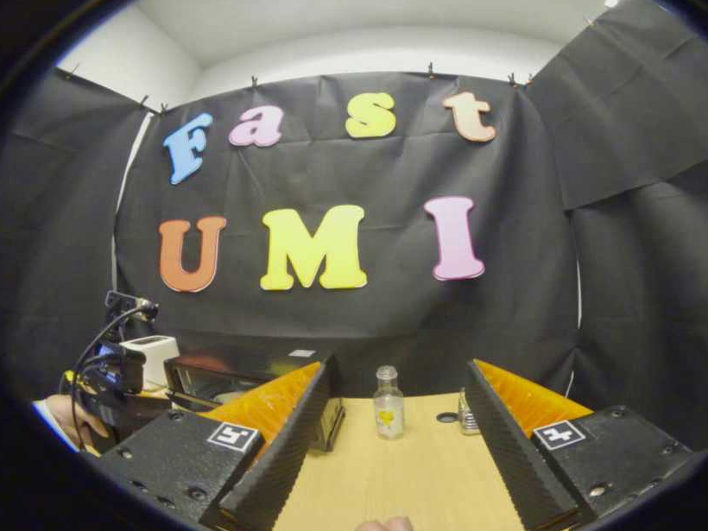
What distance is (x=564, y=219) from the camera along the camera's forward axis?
77.2cm

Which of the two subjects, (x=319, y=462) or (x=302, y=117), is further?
(x=302, y=117)

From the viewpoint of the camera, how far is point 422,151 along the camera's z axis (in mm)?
882

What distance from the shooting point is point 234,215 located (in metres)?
0.927

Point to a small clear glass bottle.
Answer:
(388, 404)

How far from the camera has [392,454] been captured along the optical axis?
408 mm

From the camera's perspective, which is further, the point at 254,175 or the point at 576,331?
the point at 254,175

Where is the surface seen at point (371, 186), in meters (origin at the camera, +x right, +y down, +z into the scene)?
(0.055, -0.303, 0.897)

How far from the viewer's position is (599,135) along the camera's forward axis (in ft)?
1.718

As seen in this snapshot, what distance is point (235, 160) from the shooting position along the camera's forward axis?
95.6cm

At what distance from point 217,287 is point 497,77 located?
5.375ft

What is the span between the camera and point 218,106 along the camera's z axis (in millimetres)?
953

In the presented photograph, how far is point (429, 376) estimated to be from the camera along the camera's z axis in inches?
30.90

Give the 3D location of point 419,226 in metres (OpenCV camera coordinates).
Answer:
(0.206, -0.140, 0.855)

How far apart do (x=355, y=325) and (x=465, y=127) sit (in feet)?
3.012

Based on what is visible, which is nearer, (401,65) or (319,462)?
(319,462)

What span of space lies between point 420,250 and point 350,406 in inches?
22.01

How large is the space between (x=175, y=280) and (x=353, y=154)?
0.836m
